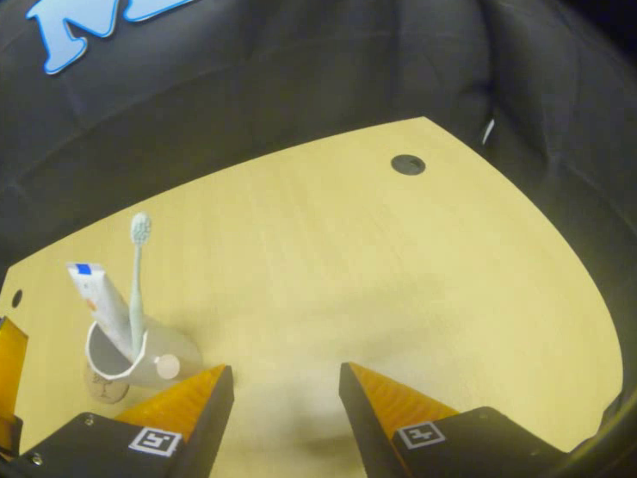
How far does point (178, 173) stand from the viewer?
0.516 meters

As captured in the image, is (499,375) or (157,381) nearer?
(157,381)

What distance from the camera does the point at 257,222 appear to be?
389 mm

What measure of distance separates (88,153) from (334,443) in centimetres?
66.0

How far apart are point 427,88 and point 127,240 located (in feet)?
2.311

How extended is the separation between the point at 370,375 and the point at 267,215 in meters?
0.310

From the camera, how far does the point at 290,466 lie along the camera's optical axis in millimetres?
173

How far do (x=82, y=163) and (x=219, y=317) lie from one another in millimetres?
479

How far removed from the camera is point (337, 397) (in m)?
0.221

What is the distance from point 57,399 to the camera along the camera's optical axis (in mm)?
189

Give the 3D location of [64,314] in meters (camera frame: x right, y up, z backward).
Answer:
(-0.384, -0.123, -0.286)

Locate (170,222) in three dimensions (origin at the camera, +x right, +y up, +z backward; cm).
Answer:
(-23.5, 3.5, -41.0)

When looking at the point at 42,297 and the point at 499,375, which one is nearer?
the point at 499,375

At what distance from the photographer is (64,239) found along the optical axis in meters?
0.415

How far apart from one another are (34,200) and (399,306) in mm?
776

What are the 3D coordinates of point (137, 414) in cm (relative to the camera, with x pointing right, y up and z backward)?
(-6.7, -7.7, -7.2)

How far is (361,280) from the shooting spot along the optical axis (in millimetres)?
309

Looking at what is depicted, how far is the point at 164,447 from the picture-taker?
5.2cm

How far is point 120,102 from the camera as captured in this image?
1.186ft

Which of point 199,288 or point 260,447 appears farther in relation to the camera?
point 199,288

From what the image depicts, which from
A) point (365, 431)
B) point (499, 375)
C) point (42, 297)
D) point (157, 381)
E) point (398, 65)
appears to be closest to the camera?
point (365, 431)

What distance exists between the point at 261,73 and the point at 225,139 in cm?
16.3

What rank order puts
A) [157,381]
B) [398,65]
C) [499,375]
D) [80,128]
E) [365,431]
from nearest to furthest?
[365,431], [157,381], [499,375], [80,128], [398,65]
